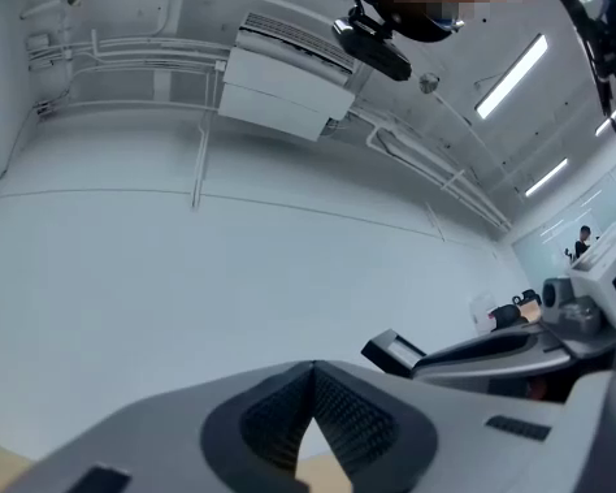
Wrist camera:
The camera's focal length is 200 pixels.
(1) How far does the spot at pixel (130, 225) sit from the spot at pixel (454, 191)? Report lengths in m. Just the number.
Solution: 3.016
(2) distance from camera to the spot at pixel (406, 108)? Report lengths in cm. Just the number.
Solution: 192.9
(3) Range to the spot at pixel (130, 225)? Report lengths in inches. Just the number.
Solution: 28.1
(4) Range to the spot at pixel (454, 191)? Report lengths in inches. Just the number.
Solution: 82.6
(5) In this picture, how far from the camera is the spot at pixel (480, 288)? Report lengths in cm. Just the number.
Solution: 176.7
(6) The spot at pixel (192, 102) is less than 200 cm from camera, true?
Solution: Yes.
